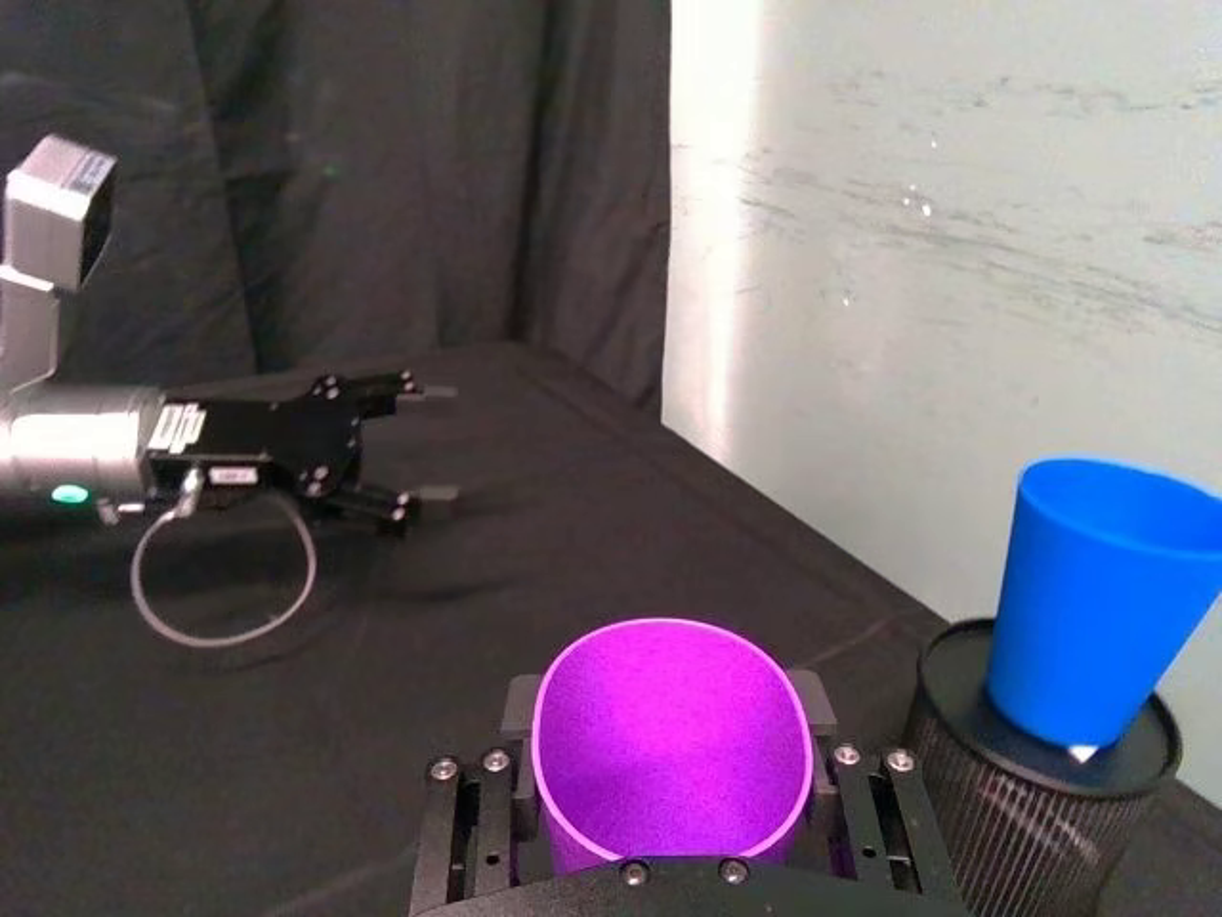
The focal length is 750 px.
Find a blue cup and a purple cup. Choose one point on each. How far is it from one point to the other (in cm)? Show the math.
Blue cup: at (1114, 562), depth: about 21.2 cm
Purple cup: at (673, 749), depth: about 16.7 cm
Offset in the image plane: about 13.4 cm
Depth offset = 21.2 - 16.7 = 4.5 cm
Total distance = sqrt(offset in the image plane^2 + depth offset^2) = sqrt(13.4^2 + 4.5^2) = 14.1 cm
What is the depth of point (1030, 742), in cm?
25.0
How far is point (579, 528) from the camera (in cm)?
54.0
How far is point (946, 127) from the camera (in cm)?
69.8
